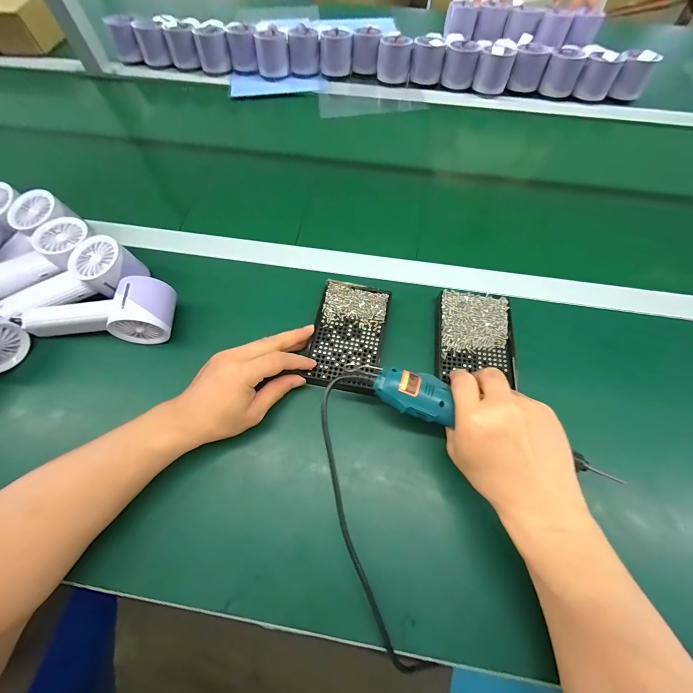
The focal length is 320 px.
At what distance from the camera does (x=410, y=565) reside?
305 mm

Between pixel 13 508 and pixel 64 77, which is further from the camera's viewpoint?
pixel 64 77

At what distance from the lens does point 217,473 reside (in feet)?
1.105

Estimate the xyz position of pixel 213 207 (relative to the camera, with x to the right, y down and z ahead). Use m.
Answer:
(-0.344, -0.361, 0.830)

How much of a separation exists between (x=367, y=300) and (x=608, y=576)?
0.333 meters

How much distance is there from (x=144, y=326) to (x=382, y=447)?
30.6 cm

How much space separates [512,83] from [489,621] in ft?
2.858

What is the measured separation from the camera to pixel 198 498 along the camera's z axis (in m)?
0.329

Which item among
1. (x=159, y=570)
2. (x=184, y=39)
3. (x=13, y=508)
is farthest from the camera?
(x=184, y=39)

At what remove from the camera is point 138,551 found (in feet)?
1.019

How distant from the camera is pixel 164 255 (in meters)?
0.436

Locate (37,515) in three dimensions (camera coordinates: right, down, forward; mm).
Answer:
(-260, 142, 269)

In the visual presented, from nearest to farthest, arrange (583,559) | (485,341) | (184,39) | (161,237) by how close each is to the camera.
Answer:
(583,559) → (485,341) → (161,237) → (184,39)

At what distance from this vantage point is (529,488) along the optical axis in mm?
243

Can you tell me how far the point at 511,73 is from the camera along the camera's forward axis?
0.630 m

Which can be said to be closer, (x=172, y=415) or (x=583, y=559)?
(x=583, y=559)

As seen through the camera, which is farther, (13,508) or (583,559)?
(13,508)

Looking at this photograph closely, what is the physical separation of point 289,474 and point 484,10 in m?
1.023

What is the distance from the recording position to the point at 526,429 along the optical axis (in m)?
0.250

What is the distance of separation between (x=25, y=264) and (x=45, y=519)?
0.316m

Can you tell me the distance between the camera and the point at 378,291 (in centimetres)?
41.8

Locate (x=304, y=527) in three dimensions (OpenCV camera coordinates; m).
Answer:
(-0.043, 0.188, 0.332)

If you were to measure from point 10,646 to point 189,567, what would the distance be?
325 millimetres
